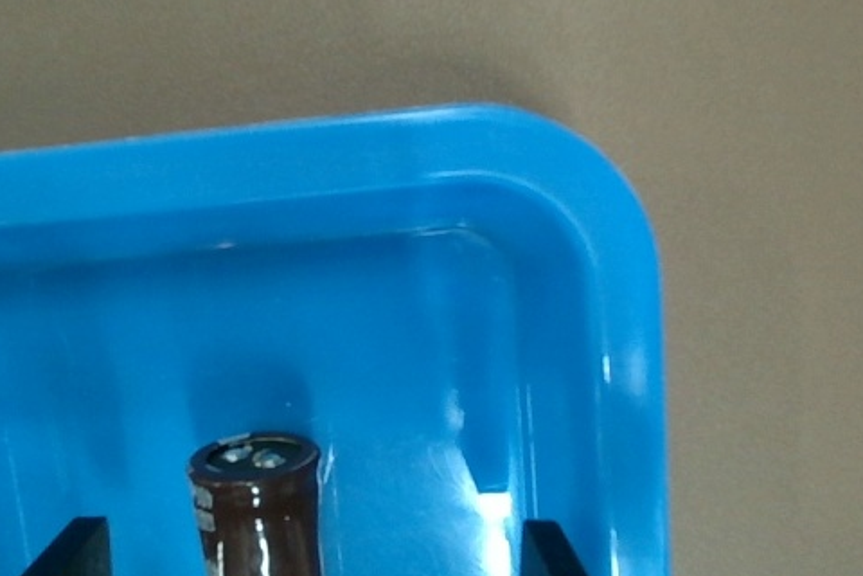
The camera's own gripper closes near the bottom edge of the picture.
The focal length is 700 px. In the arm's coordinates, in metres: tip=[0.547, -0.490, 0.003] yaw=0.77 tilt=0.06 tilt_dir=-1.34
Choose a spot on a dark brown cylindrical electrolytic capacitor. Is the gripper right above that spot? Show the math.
Dark brown cylindrical electrolytic capacitor: at (263, 566)
Where the gripper would land: (316, 557)
Gap right in the image ~ -0.009 m
Gap up in the image ~ 0.010 m
Image right, in the arm's axes = (cos(yaw), sin(yaw)) = (cos(0.77), sin(0.77)) = (0.718, 0.696)
Image up, in the arm's axes = (-sin(yaw), cos(yaw)) = (-0.696, 0.718)
Move = gap right * image right + gap up * image up = -0.009 * (0.718, 0.696) + 0.010 * (-0.696, 0.718) = (-0.013, 0.001) m
Goal = tip + move = (0.547, -0.490) + (-0.013, 0.001) = (0.534, -0.489) m
Length of the move = sqrt((-0.013)**2 + 0.001**2) = 0.013 m
Lined up (within 0.02 m)? 0.013 < 0.02, so yes
